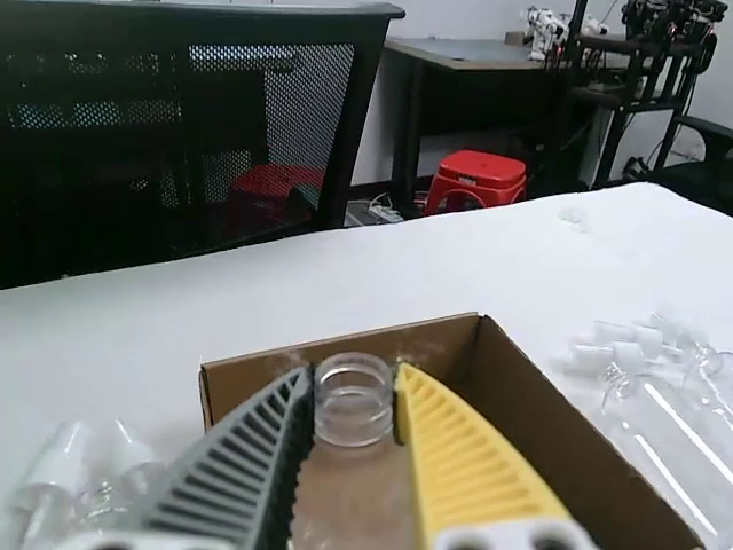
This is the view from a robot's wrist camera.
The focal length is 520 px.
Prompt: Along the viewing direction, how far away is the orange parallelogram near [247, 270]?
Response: Orange parallelogram not found

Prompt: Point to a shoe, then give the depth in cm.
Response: Not in this picture

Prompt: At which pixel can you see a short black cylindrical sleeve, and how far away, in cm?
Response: Not in frame

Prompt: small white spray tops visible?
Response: Yes

